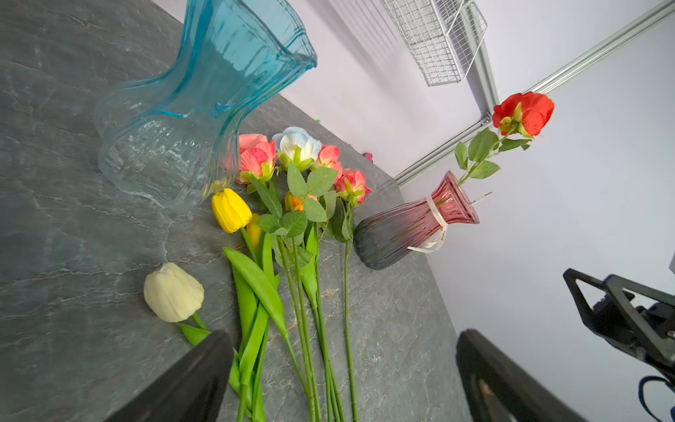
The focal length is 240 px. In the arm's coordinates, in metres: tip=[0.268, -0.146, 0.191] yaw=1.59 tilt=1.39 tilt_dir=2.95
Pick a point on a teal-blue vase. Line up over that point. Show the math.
Teal-blue vase: at (167, 120)
Where the gripper would land: (164, 406)
Gap right in the picture ≈ -0.106 m
Gap up in the picture ≈ 0.137 m
Picture right, in the arm's axes = (cos(yaw), sin(yaw)) = (cos(1.59), sin(1.59)) = (-0.019, 1.000)
Picture up, in the arm's axes = (-sin(yaw), cos(yaw)) = (-1.000, -0.019)
Move = gap right × picture right + gap up × picture up = -0.106 × (-0.019, 1.000) + 0.137 × (-1.000, -0.019) = (-0.135, -0.109) m
Target = tip + move = (0.268, -0.146) + (-0.135, -0.109) = (0.133, -0.255) m
Length of the move = √((-0.135)² + (-0.109)²) = 0.174 m
Lined up before moving (within 0.02 m)? 0.174 ≥ 0.02, so no
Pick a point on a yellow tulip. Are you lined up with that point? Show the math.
Yellow tulip: at (230, 208)
Where the gripper would land: (164, 406)
Gap right in the picture ≈ -0.026 m (as if seen from straight overhead; perspective puts the point's pixel right of the landing spot)
Gap up in the picture ≈ 0.147 m
Picture right, in the arm's axes = (cos(yaw), sin(yaw)) = (cos(1.59), sin(1.59)) = (-0.019, 1.000)
Picture up, in the arm's axes = (-sin(yaw), cos(yaw)) = (-1.000, -0.019)
Move = gap right × picture right + gap up × picture up = -0.026 × (-0.019, 1.000) + 0.147 × (-1.000, -0.019) = (-0.147, -0.029) m
Target = tip + move = (0.268, -0.146) + (-0.147, -0.029) = (0.121, -0.175) m
Length of the move = √((-0.147)² + (-0.029)²) = 0.150 m
Lined up (within 0.02 m)? 0.150 ≥ 0.02, so no
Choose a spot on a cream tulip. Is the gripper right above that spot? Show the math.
Cream tulip: at (172, 291)
Where the gripper would land: (164, 406)
Gap right in the picture ≈ -0.038 m (as if seen from straight overhead; perspective puts the point's pixel right of the landing spot)
Gap up in the picture ≈ 0.059 m
Picture right, in the arm's axes = (cos(yaw), sin(yaw)) = (cos(1.59), sin(1.59)) = (-0.019, 1.000)
Picture up, in the arm's axes = (-sin(yaw), cos(yaw)) = (-1.000, -0.019)
Move = gap right × picture right + gap up × picture up = -0.038 × (-0.019, 1.000) + 0.059 × (-1.000, -0.019) = (-0.058, -0.039) m
Target = tip + move = (0.268, -0.146) + (-0.058, -0.039) = (0.210, -0.185) m
Length of the move = √((-0.058)² + (-0.039)²) = 0.070 m
Lined up (within 0.02 m)? 0.070 ≥ 0.02, so no
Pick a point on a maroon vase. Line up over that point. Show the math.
Maroon vase: at (402, 227)
Where the gripper would land: (164, 406)
Gap right in the picture ≈ 0.244 m
Gap up in the picture ≈ 0.265 m
Picture right, in the arm's axes = (cos(yaw), sin(yaw)) = (cos(1.59), sin(1.59)) = (-0.019, 1.000)
Picture up, in the arm's axes = (-sin(yaw), cos(yaw)) = (-1.000, -0.019)
Move = gap right × picture right + gap up × picture up = 0.244 × (-0.019, 1.000) + 0.265 × (-1.000, -0.019) = (-0.270, 0.239) m
Target = tip + move = (0.268, -0.146) + (-0.270, 0.239) = (-0.002, 0.093) m
Length of the move = √((-0.270)² + 0.239²) = 0.361 m
Lined up before moving (within 0.02 m)? 0.361 ≥ 0.02, so no
